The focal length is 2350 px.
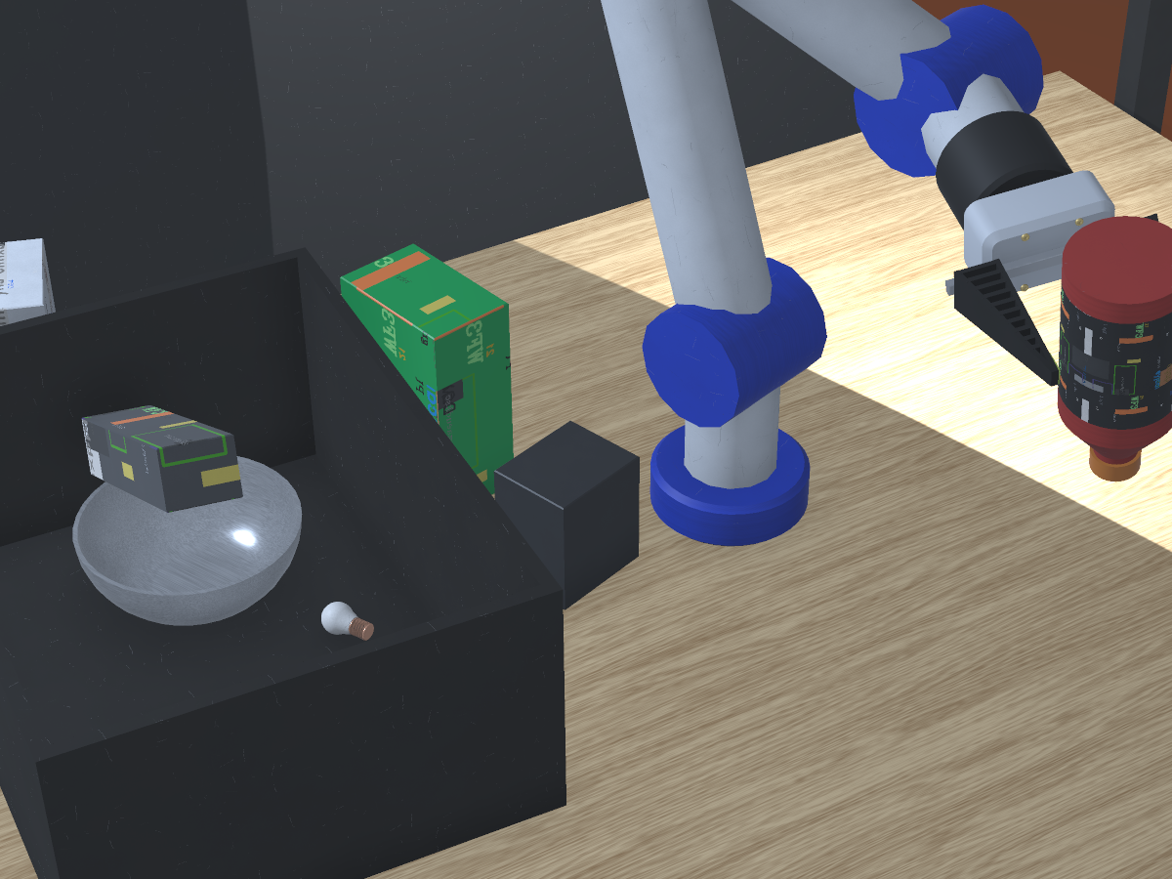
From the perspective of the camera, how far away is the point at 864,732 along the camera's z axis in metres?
1.455

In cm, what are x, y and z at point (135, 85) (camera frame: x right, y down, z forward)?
(-37.8, -29.7, 196.5)

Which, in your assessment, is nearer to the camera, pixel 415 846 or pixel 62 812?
pixel 62 812

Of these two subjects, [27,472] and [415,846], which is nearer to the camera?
[415,846]

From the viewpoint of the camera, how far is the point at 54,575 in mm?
1577

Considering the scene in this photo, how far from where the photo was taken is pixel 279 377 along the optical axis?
5.351 ft

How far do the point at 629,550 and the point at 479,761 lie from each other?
0.270 meters

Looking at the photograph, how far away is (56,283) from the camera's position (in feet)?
6.652

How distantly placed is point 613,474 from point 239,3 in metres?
0.670

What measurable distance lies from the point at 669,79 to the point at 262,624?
1.448 ft

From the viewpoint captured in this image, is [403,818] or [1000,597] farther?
[1000,597]

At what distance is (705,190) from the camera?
4.874 feet

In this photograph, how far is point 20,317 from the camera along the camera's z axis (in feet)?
5.062

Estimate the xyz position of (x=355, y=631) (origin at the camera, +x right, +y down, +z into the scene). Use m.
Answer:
(-0.148, 0.124, 1.511)

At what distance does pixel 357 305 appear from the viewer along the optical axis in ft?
5.221

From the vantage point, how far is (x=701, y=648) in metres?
1.519

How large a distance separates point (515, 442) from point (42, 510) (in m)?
0.337

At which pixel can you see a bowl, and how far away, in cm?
(189, 549), 159.0 cm
